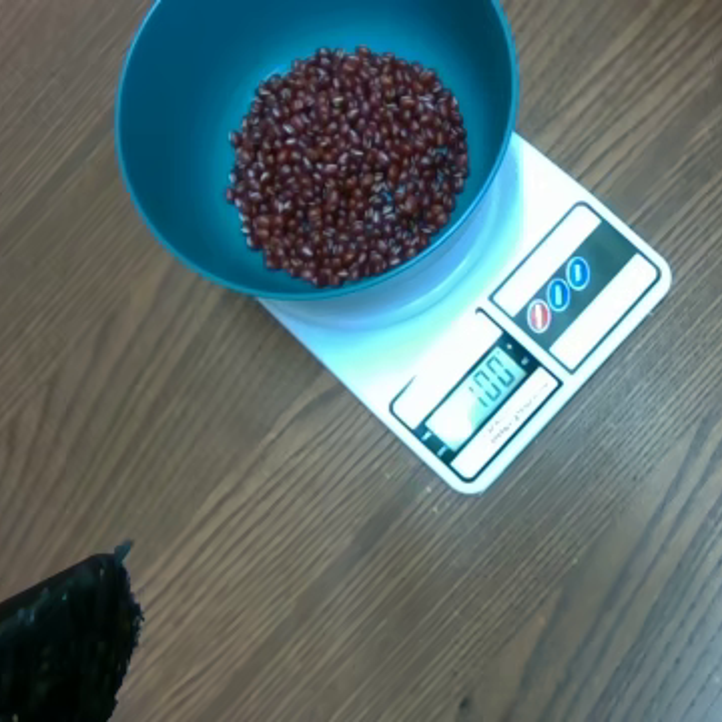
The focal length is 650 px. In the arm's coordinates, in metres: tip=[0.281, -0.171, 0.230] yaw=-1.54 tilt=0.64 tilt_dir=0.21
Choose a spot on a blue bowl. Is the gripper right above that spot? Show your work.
Blue bowl: at (213, 47)
Where the gripper would land: (513, 510)
Offset right in the picture ≈ -0.135 m
Offset up in the picture ≈ 0.212 m
Picture right, in the arm's axes = (cos(yaw), sin(yaw)) = (cos(-1.54), sin(-1.54)) = (0.031, -1.000)
Picture up, in the arm's axes = (-sin(yaw), cos(yaw)) = (1.000, 0.031)
Move = offset right × picture right + offset up × picture up = -0.135 × (0.031, -1.000) + 0.212 × (1.000, 0.031) = (0.208, 0.142) m
Goal = tip + move = (0.281, -0.171) + (0.208, 0.142) = (0.489, -0.029) m
Distance to move = √(0.208² + 0.142²) = 0.252 m
Lined up (within 0.02 m)? 0.252 ≥ 0.02, so no
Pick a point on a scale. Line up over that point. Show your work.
Scale: at (466, 343)
Where the gripper would land: (513, 510)
Offset right in the picture ≈ -0.022 m
Offset up in the picture ≈ 0.081 m
Picture right, in the arm's axes = (cos(yaw), sin(yaw)) = (cos(-1.54), sin(-1.54)) = (0.031, -1.000)
Picture up, in the arm's axes = (-sin(yaw), cos(yaw)) = (1.000, 0.031)
Move = offset right × picture right + offset up × picture up = -0.022 × (0.031, -1.000) + 0.081 × (1.000, 0.031) = (0.080, 0.025) m
Goal = tip + move = (0.281, -0.171) + (0.080, 0.025) = (0.361, -0.146) m
Distance to move = √(0.080² + 0.025²) = 0.084 m
Already lined up (within 0.02 m)? 0.084 ≥ 0.02, so no
